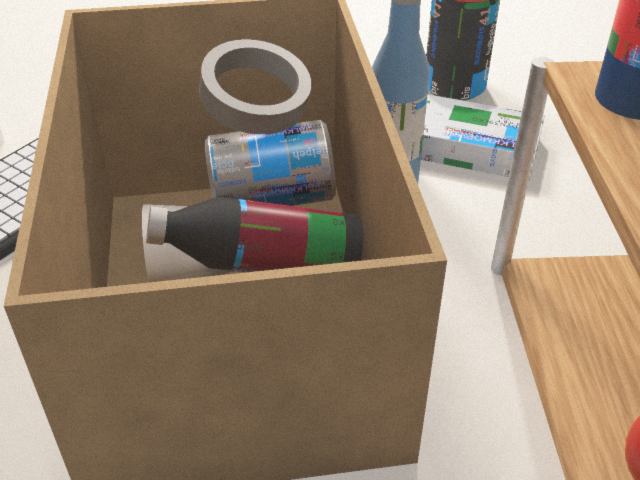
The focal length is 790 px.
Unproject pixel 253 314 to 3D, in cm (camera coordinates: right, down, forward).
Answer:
(-4.1, 4.6, 48.4)

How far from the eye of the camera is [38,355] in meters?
0.480

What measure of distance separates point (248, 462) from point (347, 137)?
13.02 inches

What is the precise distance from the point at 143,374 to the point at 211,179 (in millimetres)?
228

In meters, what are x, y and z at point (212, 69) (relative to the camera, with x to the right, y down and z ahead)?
(-0.094, -0.150, 0.693)

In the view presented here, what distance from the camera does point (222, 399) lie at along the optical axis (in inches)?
21.04

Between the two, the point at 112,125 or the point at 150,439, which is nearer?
the point at 150,439

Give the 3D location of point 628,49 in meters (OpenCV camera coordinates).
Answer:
(0.214, -0.132, 0.547)

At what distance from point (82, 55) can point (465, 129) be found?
1.402 feet

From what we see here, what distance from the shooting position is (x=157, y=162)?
0.847 meters

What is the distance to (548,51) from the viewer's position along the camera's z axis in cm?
112.1

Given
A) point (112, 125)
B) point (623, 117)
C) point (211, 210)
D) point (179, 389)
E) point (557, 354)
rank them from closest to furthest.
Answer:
point (179, 389) → point (623, 117) → point (211, 210) → point (557, 354) → point (112, 125)

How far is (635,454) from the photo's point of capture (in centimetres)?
56.3

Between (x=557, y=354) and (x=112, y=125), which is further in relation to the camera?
(x=112, y=125)

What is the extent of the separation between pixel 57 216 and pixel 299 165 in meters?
0.211

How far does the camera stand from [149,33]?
74.9 cm

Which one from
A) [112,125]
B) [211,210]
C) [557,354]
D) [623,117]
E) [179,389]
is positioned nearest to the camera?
[179,389]

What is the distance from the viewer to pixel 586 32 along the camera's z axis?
1163mm

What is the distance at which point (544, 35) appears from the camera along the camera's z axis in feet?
3.795

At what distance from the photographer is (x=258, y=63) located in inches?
29.03

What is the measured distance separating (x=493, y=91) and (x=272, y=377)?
64.4cm

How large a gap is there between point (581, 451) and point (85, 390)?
377mm
